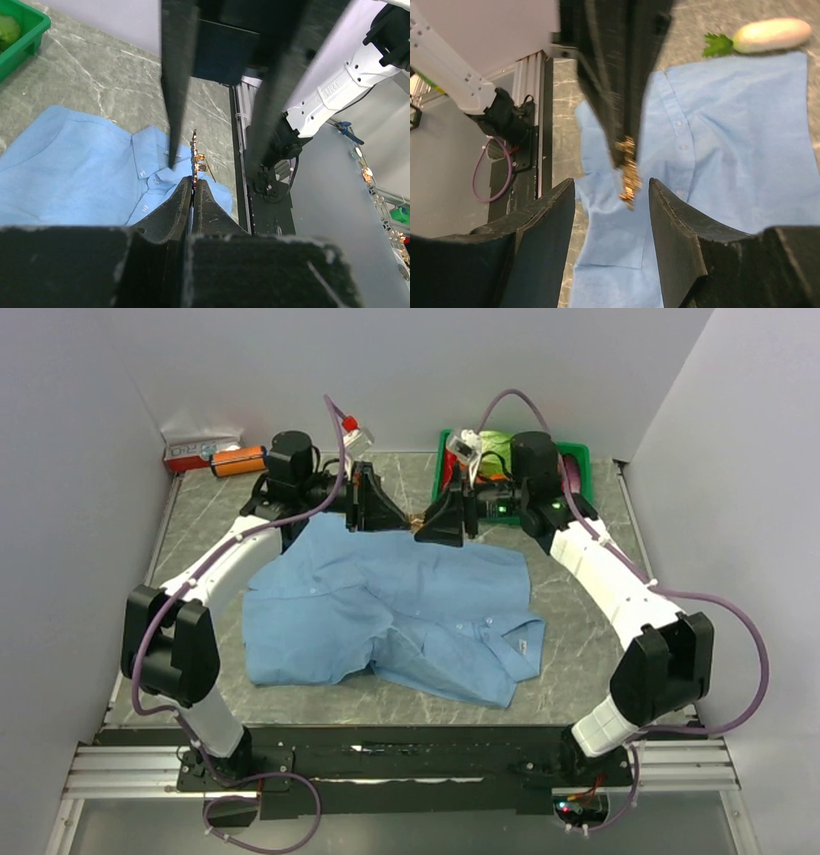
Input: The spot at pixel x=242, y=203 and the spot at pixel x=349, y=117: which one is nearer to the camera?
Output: the spot at pixel x=242, y=203
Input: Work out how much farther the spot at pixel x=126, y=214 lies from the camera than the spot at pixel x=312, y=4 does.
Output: 285 mm
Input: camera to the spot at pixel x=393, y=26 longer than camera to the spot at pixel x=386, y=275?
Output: nope
